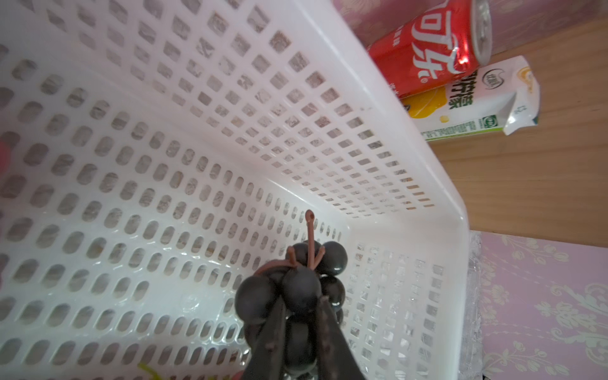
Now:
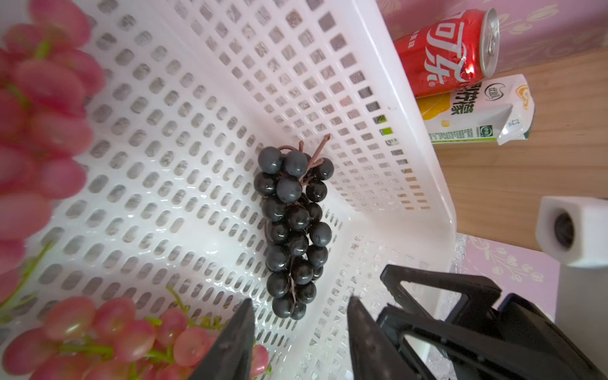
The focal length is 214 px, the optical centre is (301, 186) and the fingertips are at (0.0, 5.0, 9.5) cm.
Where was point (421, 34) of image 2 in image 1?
[405, 29]
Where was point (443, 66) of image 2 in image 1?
[434, 60]
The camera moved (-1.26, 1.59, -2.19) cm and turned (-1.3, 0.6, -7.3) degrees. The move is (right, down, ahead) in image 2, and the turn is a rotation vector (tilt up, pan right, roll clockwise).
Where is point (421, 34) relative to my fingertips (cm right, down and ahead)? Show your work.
Same point in image 1: (405, 29)
Lens distortion: small
With the camera's turn undone = (405, 29) rotated by (1.3, -0.6, 7.3) degrees = (423, 37)
Parallax in y = 37 - 34 = 3 px, too small to triangulate
Estimated depth ≈ 21.4 cm
Right of the camera ≈ 12.0 cm
Down from the camera ≈ -14.4 cm
Offset = (right, down, depth) - fingertips = (12.0, -14.4, 21.4) - (0.0, 5.0, 9.5) = (12.0, -19.4, 11.9) cm
Between the fingers? no
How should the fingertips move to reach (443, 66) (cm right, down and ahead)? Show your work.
Same point in image 1: (434, 60)
Lens distortion: small
With the camera's turn undone = (434, 60) rotated by (1.3, -0.6, 7.3) degrees = (448, 72)
Parallax in y = 72 - 66 = 6 px, too small to triangulate
Estimated depth ≈ 20.1 cm
Right of the camera ≈ 13.4 cm
Down from the camera ≈ -10.7 cm
Offset = (right, down, depth) - fingertips = (13.4, -10.7, 20.1) - (0.0, 5.0, 9.5) = (13.4, -15.7, 10.6) cm
Between the fingers? no
